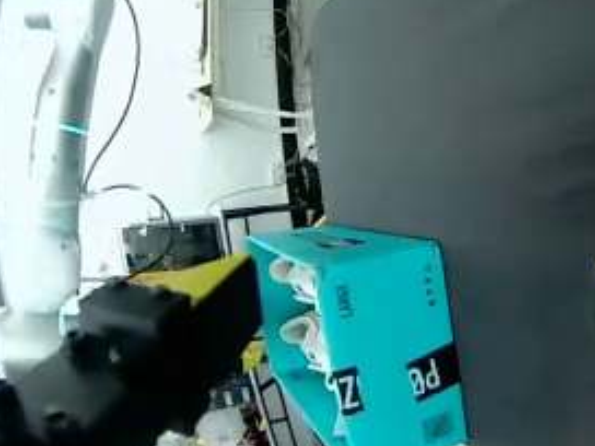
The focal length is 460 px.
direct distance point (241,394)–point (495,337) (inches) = 114
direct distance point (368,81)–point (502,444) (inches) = 21
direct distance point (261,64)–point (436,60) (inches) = 123
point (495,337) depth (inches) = 18
